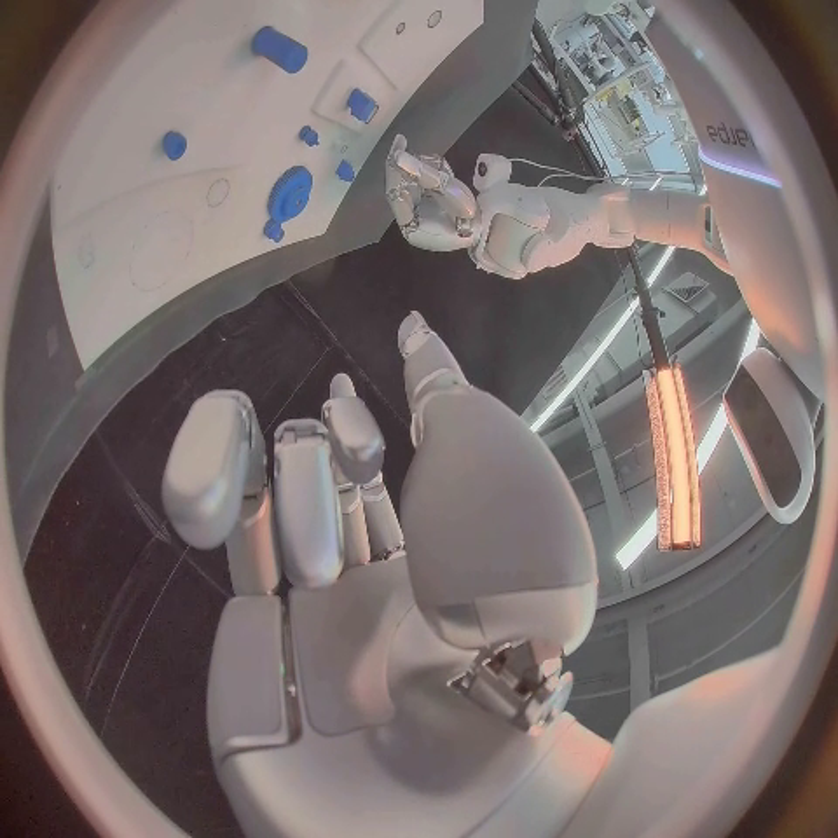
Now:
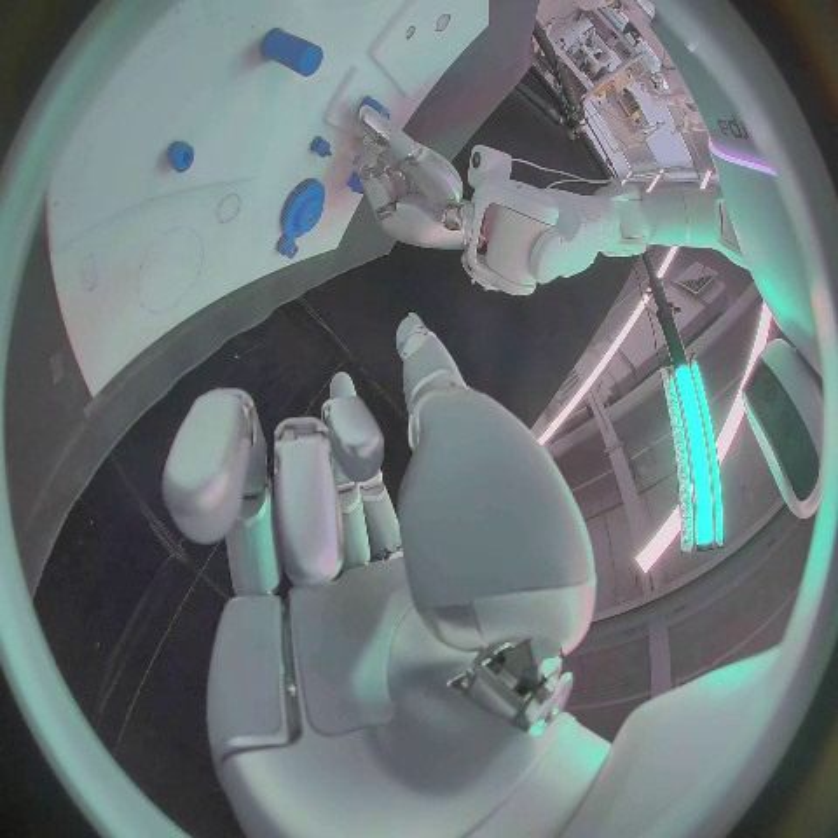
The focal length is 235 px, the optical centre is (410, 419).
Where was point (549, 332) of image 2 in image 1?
[535, 329]
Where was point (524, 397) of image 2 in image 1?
[512, 391]
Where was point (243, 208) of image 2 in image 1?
[232, 193]
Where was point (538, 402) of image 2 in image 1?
[524, 396]
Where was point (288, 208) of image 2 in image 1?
[276, 194]
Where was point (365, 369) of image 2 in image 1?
[352, 356]
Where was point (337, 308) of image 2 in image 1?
[325, 293]
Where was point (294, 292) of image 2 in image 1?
[280, 275]
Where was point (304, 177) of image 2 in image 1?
[292, 164]
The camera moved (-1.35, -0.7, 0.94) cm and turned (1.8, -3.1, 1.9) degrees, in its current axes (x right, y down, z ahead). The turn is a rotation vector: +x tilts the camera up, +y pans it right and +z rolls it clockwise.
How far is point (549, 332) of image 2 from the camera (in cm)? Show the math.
In image 1: (535, 329)
Lens distortion: too large to triangulate
Estimated depth ~ 109.1 cm
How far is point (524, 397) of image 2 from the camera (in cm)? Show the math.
In image 1: (512, 391)
Lens distortion: too large to triangulate
Estimated depth ~ 121.1 cm
